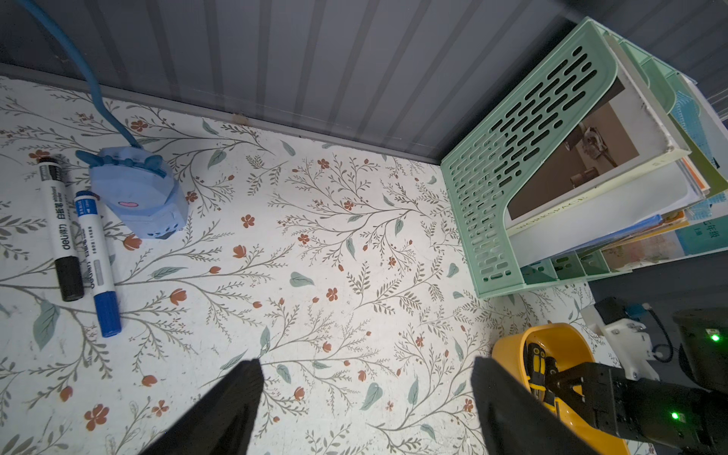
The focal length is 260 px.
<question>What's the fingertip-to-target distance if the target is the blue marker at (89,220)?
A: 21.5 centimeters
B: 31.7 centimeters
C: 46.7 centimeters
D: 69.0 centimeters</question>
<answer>B</answer>
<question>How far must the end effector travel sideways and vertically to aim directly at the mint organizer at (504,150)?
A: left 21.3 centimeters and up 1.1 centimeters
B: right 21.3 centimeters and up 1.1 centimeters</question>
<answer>B</answer>
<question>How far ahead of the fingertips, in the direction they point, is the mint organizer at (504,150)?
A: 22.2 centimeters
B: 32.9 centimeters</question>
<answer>B</answer>
